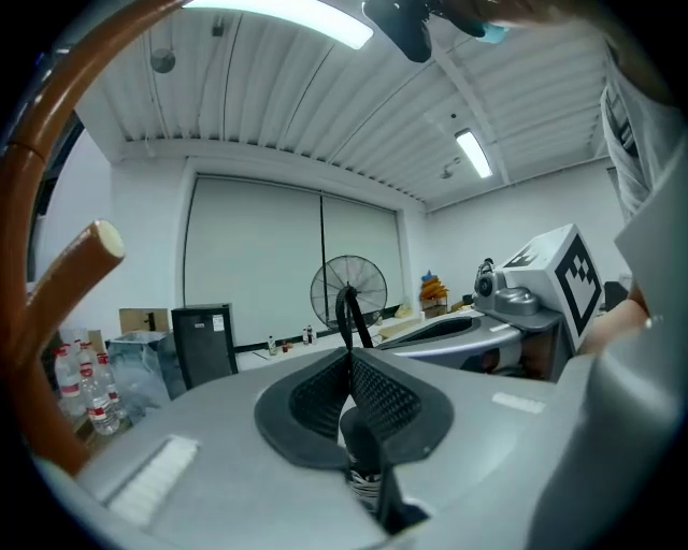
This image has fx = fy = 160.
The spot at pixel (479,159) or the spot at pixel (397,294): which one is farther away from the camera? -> The spot at pixel (397,294) lies farther out.
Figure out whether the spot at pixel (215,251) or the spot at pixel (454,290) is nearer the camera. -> Closer: the spot at pixel (215,251)
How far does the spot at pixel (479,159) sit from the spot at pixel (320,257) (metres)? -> Somewhere around 2.34 meters.
